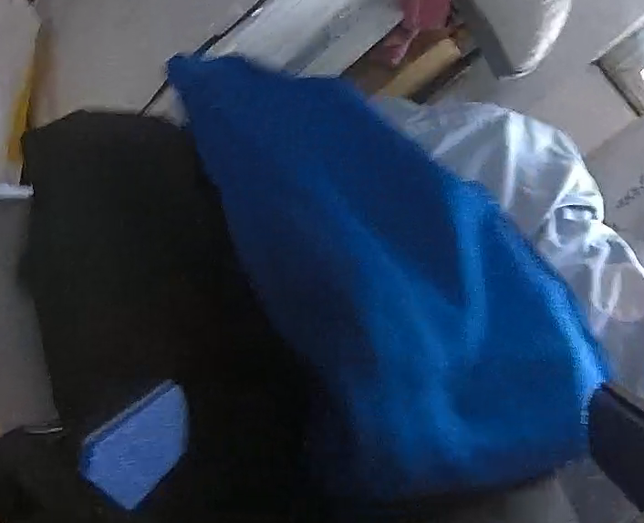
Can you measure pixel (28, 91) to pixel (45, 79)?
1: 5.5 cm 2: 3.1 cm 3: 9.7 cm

1

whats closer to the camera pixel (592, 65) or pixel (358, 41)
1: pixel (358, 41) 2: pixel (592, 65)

1

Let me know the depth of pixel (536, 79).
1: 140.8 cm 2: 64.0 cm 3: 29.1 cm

1

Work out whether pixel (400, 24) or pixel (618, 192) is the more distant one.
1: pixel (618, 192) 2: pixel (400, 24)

1

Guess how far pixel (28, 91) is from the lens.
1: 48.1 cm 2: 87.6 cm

2

